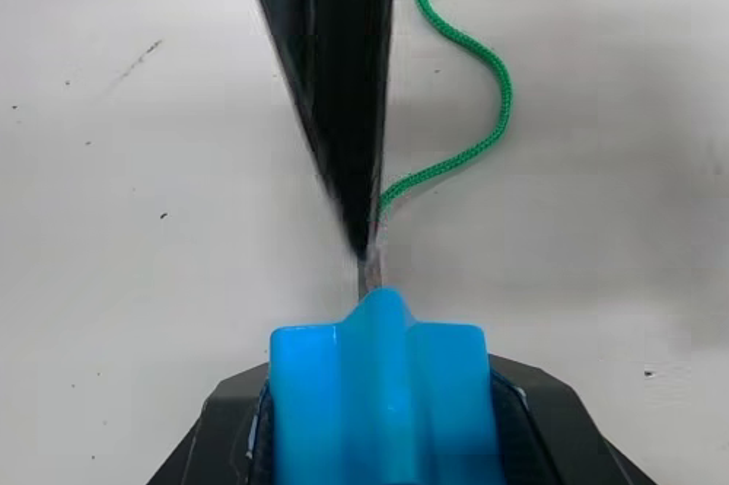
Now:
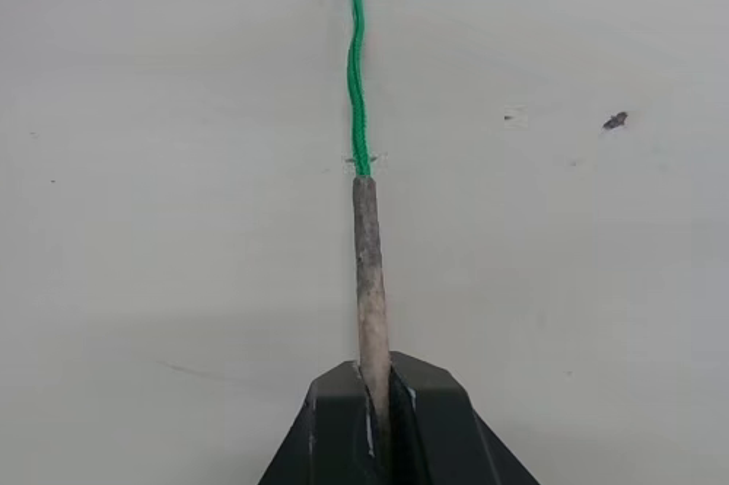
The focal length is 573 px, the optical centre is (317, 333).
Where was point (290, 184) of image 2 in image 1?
hidden
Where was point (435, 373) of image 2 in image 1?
on the gripper
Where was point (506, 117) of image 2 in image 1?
[644, 372]
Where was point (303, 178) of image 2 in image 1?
hidden
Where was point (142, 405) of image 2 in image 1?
out of view
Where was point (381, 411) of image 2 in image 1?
on the gripper
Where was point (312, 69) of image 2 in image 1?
hidden
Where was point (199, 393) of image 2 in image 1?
out of view
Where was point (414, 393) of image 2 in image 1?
on the gripper
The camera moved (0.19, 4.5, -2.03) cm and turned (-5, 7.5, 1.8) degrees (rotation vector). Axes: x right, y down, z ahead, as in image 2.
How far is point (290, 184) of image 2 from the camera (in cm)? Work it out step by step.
Same point in image 1: hidden, so can't triangulate
Depth ≈ 11.7 cm
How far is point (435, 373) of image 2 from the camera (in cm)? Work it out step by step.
Same point in image 1: it moves with the camera, so can't triangulate
Depth ≈ 8.5 cm
